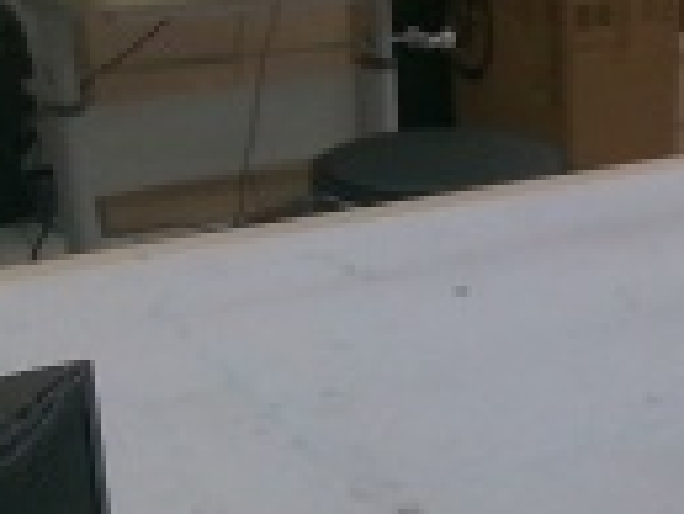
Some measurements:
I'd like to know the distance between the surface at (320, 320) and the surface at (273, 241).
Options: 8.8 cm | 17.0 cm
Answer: 8.8 cm
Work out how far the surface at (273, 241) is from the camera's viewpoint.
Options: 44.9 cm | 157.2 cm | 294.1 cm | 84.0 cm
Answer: 44.9 cm
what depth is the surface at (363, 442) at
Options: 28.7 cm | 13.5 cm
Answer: 28.7 cm
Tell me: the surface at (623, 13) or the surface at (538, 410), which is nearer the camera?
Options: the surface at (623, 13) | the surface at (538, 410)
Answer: the surface at (538, 410)
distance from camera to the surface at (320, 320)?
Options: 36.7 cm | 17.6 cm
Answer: 36.7 cm
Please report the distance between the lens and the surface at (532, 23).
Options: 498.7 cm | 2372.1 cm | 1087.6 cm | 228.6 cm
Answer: 228.6 cm
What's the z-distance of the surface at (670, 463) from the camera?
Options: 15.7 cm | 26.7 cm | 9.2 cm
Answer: 26.7 cm
